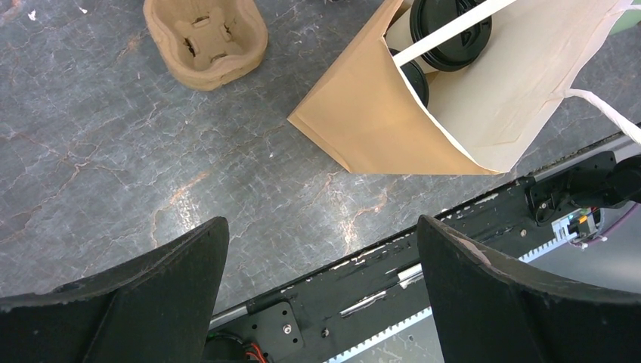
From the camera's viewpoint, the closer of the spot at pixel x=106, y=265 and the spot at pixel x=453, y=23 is the spot at pixel x=453, y=23.
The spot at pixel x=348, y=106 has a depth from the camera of 25.1 cm.
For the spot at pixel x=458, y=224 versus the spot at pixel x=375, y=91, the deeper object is the spot at pixel x=458, y=224.
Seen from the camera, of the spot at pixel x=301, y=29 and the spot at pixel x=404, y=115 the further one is the spot at pixel x=301, y=29.
